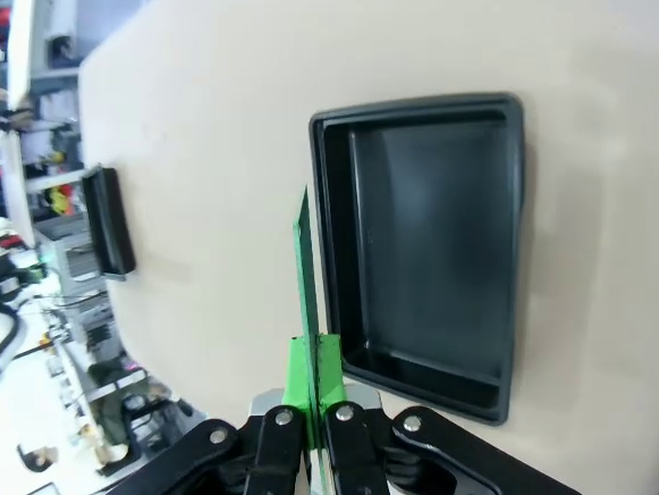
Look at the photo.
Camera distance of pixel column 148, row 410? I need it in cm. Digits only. 270.6
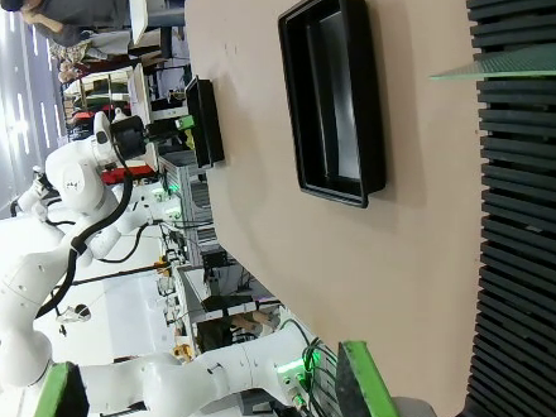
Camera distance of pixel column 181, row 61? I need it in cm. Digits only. 477.8
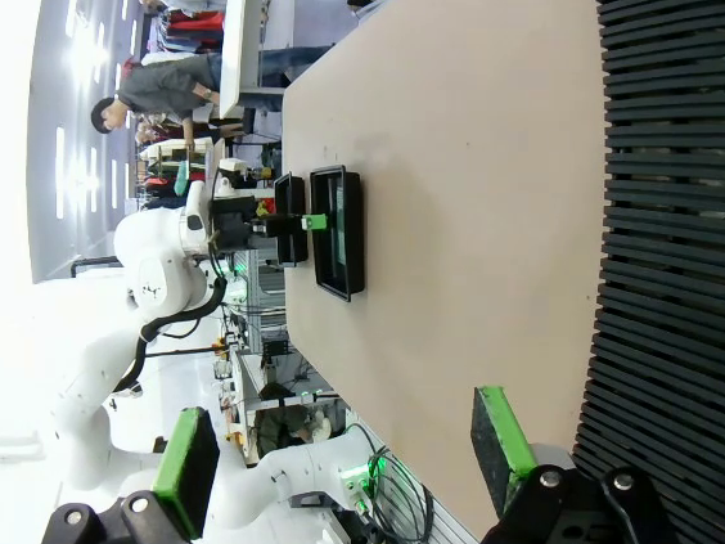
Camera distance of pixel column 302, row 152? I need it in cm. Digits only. 89.6
